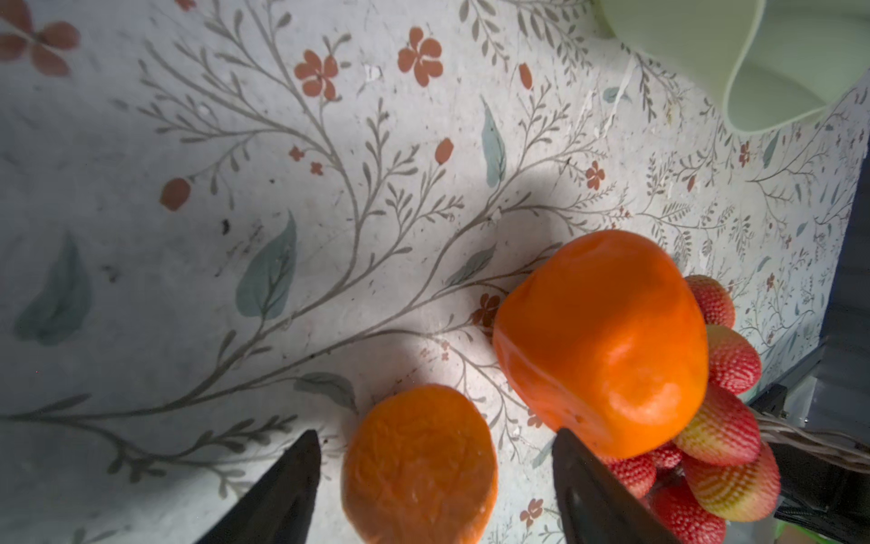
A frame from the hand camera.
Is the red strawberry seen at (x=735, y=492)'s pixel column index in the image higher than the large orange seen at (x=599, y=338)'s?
Yes.

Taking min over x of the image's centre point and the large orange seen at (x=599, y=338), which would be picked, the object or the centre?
The centre.

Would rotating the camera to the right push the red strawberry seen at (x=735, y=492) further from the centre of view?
No.

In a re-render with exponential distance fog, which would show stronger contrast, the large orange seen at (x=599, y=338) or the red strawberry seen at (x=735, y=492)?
The large orange.

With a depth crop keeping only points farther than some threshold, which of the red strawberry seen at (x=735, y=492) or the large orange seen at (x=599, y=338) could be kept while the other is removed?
The red strawberry.

